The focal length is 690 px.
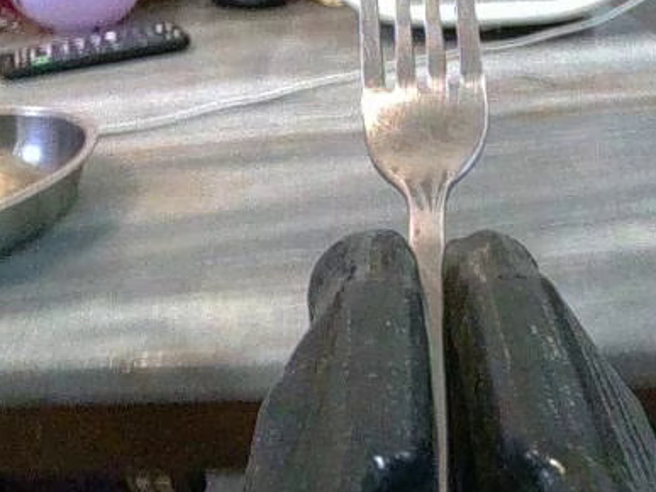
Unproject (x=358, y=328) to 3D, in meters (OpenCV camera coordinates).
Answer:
(0.003, 0.009, 0.072)

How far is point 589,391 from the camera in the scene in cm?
6.3

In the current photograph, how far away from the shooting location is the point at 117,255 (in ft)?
0.965

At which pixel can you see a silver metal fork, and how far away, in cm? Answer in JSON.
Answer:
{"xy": [419, 99], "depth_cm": 12.3}

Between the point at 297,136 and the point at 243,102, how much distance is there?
7.8 centimetres

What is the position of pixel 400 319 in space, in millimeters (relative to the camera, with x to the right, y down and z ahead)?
(8, 8, 73)

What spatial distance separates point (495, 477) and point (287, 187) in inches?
11.22

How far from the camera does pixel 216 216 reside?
31.8 centimetres

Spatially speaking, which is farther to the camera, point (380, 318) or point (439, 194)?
point (439, 194)

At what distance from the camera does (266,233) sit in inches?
11.84

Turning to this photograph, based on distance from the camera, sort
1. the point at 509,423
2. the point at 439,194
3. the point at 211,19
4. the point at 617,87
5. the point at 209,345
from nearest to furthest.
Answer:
the point at 509,423
the point at 439,194
the point at 209,345
the point at 617,87
the point at 211,19

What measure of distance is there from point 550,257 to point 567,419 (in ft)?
0.701

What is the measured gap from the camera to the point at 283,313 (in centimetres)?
24.8

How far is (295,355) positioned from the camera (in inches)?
2.97

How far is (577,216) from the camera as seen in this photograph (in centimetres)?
28.8

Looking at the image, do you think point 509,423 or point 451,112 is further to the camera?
point 451,112

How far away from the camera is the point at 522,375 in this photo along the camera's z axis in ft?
0.208

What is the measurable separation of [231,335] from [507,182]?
0.517 feet
